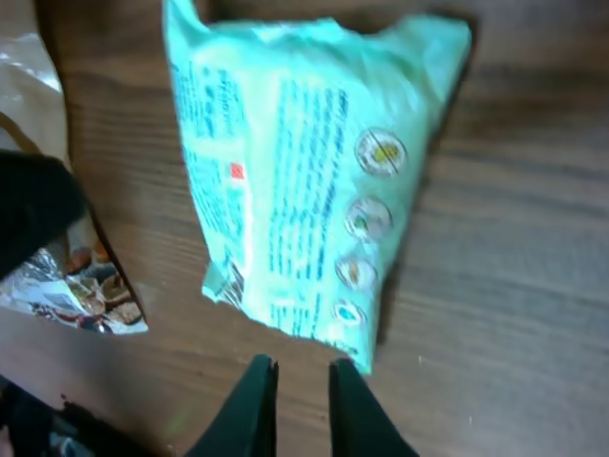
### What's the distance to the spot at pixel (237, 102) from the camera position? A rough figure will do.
107 mm

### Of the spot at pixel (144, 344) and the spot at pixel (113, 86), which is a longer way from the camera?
the spot at pixel (144, 344)

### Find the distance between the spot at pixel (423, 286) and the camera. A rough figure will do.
138 mm

